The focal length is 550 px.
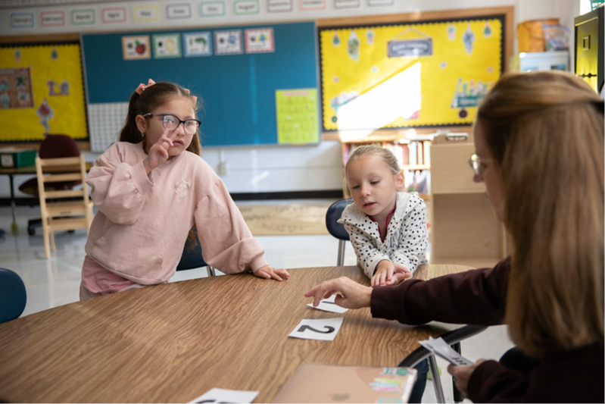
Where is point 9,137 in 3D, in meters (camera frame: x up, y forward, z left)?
(0.80, 6.81, 3.63)

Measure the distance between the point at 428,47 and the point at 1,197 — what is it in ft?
18.3

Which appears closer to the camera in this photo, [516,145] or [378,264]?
[516,145]

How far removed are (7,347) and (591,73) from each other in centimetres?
244

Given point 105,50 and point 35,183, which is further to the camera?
point 105,50

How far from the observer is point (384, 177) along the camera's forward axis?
1652 mm

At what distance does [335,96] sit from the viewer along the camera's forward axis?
6.31 meters

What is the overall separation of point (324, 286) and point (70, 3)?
650cm

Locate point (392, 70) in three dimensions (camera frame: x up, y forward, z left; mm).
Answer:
(1470, 6164, -1011)

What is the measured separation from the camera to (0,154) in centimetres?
533

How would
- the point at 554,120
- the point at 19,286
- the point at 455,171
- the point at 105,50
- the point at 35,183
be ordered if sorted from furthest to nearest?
the point at 105,50 > the point at 35,183 > the point at 455,171 > the point at 19,286 > the point at 554,120

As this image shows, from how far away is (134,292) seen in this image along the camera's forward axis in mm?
1405

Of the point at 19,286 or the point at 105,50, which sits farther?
the point at 105,50

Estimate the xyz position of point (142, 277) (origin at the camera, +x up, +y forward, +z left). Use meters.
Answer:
(-0.22, 1.61, 0.47)

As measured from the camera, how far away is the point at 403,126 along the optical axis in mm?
6254

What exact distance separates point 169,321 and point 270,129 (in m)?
5.36

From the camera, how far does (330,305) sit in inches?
49.4

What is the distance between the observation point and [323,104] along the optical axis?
6.35 metres

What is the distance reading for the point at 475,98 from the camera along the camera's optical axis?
606cm

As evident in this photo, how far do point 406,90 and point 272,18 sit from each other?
1.73m

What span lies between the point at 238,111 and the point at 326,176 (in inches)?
50.8

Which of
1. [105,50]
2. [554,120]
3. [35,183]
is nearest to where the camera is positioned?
[554,120]

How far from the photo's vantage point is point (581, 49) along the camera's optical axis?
257 centimetres
